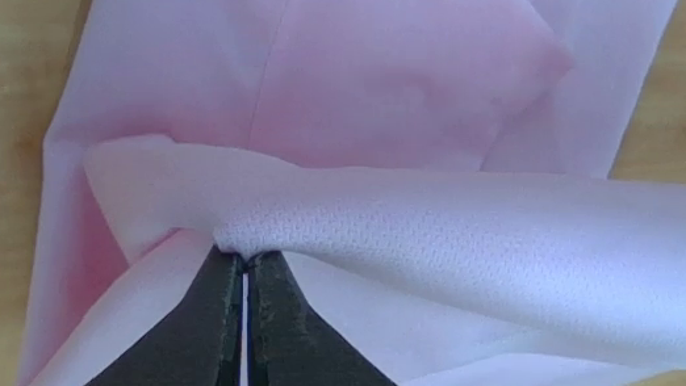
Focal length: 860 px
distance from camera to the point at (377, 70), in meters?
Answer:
~0.322 meters.
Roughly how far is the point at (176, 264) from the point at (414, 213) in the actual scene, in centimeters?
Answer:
~3.9 centimeters.
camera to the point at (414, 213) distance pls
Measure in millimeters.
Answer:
~142 millimeters.
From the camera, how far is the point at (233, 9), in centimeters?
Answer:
~29.5 centimeters.
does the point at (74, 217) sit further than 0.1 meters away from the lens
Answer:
Yes.
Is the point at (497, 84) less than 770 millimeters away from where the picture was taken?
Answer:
Yes.
